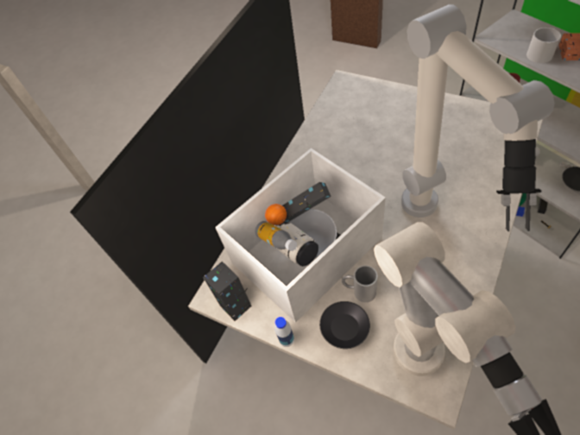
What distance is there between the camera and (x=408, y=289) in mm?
1049

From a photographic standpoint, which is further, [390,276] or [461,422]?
[461,422]

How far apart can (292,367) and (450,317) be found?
1.364 m

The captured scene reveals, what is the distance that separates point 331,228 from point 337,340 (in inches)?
13.45

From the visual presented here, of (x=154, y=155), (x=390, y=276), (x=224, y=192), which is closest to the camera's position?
(x=390, y=276)

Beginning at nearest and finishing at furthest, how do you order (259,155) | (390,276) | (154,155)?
(390,276) < (154,155) < (259,155)

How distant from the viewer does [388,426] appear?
6.497 feet

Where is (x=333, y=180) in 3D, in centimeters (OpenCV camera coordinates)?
(13.9, -11.8, 150.6)

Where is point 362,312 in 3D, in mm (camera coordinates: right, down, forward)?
(213, 279, 1375)

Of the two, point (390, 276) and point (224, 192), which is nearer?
point (390, 276)

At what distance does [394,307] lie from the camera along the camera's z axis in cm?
139.5

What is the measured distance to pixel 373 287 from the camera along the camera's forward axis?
134.5 centimetres

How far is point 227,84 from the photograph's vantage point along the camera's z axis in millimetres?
1643

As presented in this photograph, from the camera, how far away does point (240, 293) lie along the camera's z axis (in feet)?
4.424

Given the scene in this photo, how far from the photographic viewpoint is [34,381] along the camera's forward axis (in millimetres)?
2277

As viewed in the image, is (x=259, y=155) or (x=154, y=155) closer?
(x=154, y=155)

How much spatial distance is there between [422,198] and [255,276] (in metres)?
0.588

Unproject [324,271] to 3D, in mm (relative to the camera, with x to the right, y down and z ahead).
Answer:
(100, 154, 1341)

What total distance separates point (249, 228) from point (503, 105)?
2.605ft

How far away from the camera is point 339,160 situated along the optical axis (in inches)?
68.40

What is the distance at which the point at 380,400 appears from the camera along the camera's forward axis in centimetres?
204.4

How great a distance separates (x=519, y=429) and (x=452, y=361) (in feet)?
1.400

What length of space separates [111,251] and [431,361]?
0.948 metres
